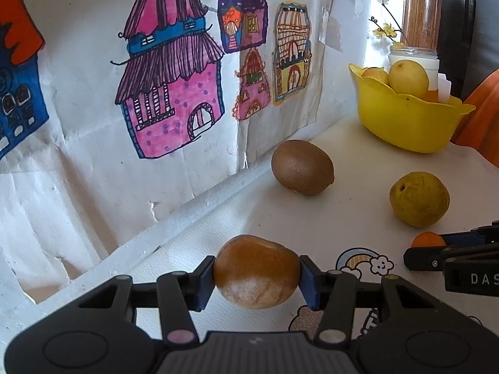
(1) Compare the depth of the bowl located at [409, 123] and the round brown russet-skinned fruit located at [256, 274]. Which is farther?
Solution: The bowl, I'd say.
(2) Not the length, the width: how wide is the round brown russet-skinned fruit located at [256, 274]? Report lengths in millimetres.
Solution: That'd be about 45 mm.
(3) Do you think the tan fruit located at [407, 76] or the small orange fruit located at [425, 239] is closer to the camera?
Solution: The closer one is the small orange fruit.
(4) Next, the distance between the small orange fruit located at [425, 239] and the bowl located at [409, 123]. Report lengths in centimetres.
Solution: It's about 19.7 cm.
